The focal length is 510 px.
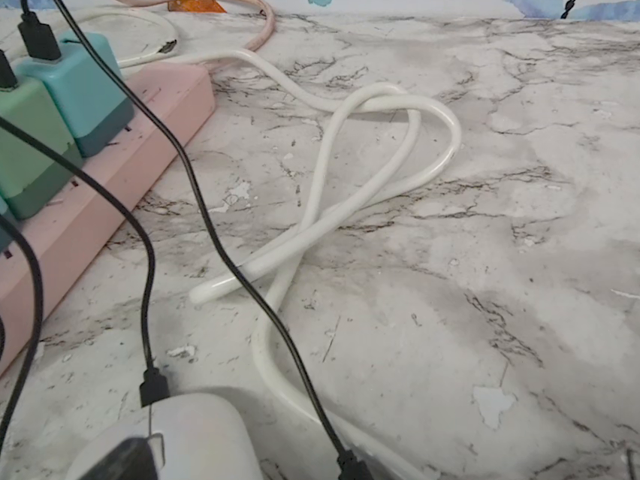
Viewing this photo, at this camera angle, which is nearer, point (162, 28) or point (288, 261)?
point (288, 261)

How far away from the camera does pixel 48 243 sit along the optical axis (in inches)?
8.98

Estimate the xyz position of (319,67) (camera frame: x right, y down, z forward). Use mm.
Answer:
(1, -118, 361)

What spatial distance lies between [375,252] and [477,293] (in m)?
0.051

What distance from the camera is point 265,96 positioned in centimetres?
33.9

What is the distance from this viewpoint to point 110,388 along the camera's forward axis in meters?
0.212

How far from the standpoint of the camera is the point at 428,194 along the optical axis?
0.264 meters

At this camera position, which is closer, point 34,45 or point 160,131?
point 34,45

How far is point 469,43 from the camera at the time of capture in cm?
36.7

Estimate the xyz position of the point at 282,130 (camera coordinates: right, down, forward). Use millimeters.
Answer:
(-21, -65, 313)

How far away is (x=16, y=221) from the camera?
0.235 meters

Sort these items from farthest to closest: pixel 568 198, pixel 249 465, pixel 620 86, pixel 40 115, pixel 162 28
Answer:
pixel 162 28
pixel 620 86
pixel 568 198
pixel 40 115
pixel 249 465

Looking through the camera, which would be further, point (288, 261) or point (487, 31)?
point (487, 31)

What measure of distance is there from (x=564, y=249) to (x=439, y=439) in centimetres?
10.7

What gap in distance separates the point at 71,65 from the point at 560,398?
0.246m

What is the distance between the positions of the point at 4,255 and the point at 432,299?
17.7 centimetres

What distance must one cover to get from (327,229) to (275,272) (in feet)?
0.098

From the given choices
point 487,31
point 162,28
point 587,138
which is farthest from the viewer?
point 162,28

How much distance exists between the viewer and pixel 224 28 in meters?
0.413

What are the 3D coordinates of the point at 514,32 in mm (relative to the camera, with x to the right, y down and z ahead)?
(156, -155, 372)

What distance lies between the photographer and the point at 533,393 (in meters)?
0.190

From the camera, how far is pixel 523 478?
0.172 meters

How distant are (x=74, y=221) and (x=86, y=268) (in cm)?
2.5
